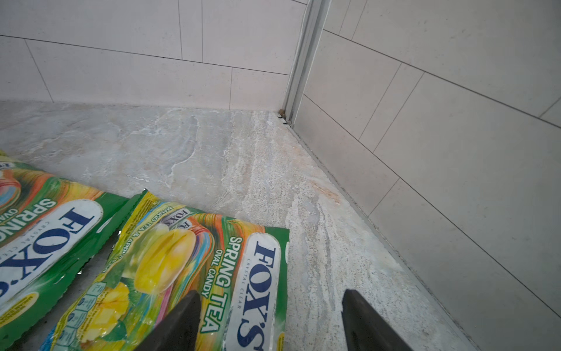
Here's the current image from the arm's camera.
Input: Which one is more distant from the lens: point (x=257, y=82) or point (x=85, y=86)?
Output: Point (x=257, y=82).
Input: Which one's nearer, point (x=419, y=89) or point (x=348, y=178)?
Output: Point (x=419, y=89).
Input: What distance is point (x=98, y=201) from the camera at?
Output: 7.8 inches.
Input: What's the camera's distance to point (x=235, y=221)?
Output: 8.2 inches.
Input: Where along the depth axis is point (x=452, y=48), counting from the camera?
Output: 8.7 inches.
